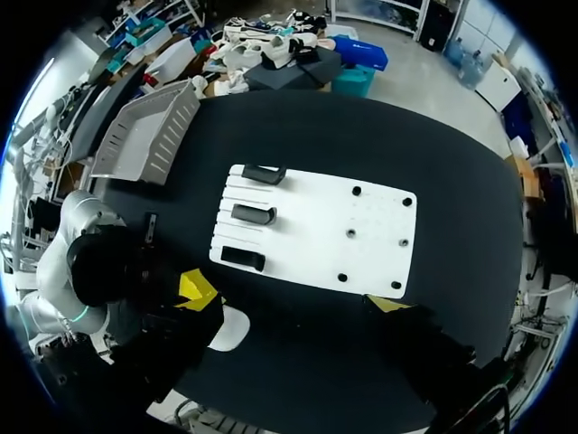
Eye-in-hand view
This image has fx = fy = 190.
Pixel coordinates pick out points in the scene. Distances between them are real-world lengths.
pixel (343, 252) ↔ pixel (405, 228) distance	4 in.
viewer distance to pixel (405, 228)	10 in.
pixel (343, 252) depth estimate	10 in.
